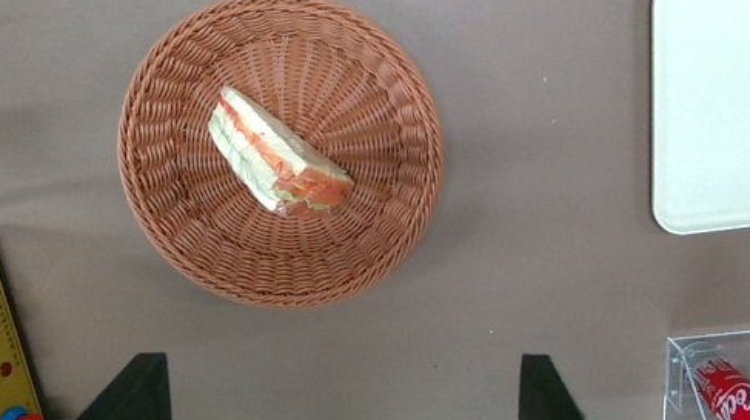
Question: What is the distance that the fingertips are from the basket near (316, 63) (m)? Round it. Digits only.
Answer: 0.43

